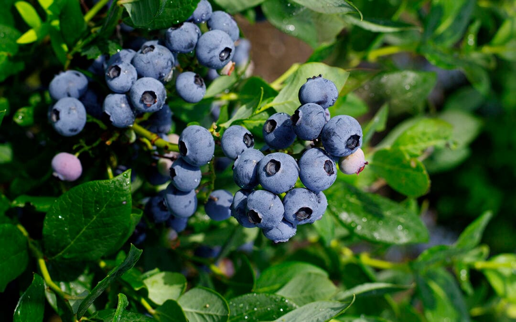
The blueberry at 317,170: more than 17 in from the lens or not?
No.
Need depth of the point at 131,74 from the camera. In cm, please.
Approximately 25 cm.
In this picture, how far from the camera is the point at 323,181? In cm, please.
Looks like 23 cm.
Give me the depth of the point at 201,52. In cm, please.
It's about 25 cm away.
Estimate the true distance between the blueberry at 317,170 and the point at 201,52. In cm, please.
Just about 6 cm.
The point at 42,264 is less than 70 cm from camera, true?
Yes.
